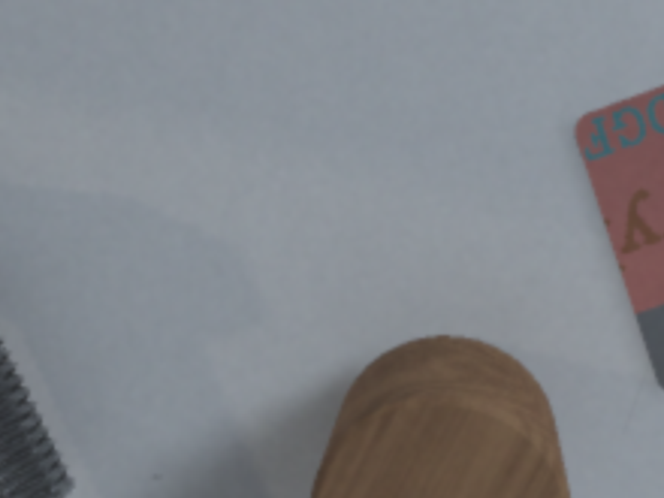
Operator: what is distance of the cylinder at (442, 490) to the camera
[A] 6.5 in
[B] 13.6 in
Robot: A
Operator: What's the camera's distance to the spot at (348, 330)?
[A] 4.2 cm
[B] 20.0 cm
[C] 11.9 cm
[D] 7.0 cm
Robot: B
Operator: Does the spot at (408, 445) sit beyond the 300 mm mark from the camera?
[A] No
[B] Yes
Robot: A
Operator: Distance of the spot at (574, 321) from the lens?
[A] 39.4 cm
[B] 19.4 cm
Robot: B
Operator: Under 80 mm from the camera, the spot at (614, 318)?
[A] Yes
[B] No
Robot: B
